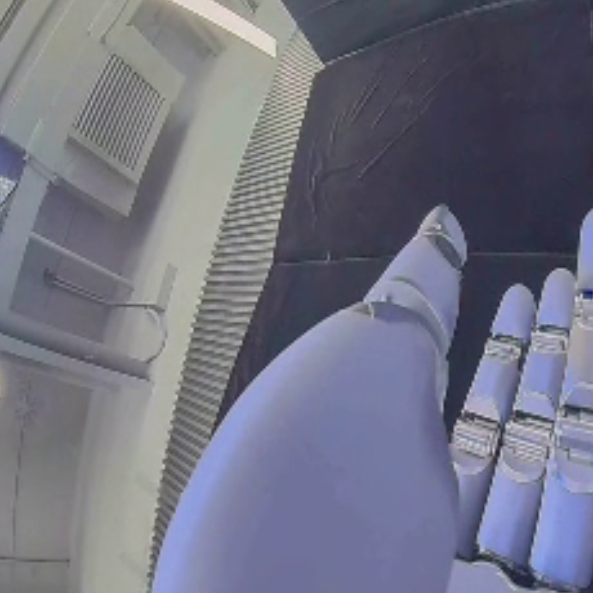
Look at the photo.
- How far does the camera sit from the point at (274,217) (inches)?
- 54.1 in
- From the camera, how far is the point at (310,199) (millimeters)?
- 1202 mm
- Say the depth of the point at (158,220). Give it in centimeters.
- 221.3 cm
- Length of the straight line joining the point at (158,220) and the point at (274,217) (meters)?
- 1.171 m
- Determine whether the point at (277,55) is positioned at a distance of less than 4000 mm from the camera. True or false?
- true
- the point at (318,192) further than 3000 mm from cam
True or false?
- false
